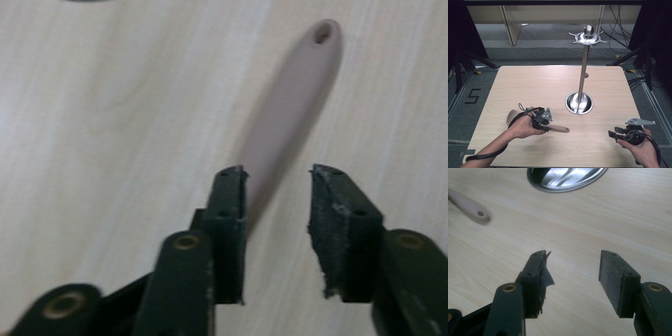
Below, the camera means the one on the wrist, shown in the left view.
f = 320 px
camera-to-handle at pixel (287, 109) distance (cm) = 16.7
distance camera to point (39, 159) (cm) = 18.8
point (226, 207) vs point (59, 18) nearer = point (226, 207)
